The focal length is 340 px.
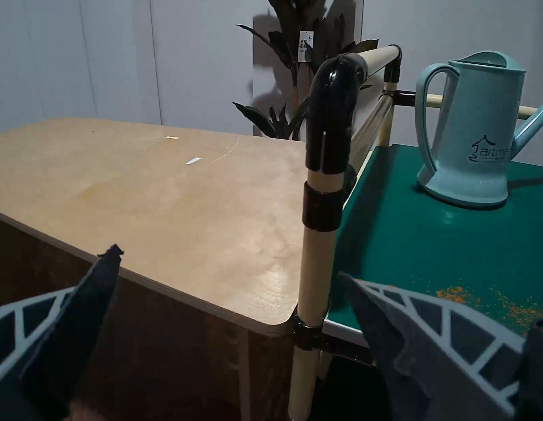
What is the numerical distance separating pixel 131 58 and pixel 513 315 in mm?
2226

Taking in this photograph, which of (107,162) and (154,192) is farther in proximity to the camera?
(107,162)

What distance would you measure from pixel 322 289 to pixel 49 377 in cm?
25.3

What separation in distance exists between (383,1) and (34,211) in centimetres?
167.1

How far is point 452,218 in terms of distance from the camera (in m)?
0.47

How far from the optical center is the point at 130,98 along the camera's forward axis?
2059mm

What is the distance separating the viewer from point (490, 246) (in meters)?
0.41

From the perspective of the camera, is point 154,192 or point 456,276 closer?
point 456,276

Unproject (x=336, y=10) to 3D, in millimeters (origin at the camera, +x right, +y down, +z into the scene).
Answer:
(299, -877, 1391)

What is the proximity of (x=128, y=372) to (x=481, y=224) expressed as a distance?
114.3 centimetres

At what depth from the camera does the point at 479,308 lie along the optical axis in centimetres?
31.5

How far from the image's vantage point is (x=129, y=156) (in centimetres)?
77.4

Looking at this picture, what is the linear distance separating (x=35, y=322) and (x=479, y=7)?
6.058ft

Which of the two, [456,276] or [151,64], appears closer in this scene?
[456,276]

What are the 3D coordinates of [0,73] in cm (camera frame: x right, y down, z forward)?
(-147.7, -74.4, 151.1)

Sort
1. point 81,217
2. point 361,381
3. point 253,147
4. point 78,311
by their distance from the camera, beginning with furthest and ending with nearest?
point 253,147 > point 361,381 > point 81,217 > point 78,311

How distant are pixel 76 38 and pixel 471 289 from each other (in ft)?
8.04

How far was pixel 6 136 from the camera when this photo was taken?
3.224ft

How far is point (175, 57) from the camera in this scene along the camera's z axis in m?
2.00

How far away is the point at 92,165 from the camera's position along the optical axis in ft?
2.37

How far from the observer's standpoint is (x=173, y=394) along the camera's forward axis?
1030mm

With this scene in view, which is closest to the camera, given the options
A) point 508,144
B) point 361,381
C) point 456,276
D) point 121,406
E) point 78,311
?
point 78,311

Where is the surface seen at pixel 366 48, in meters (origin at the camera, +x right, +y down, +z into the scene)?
(0.410, -0.678, 1.357)
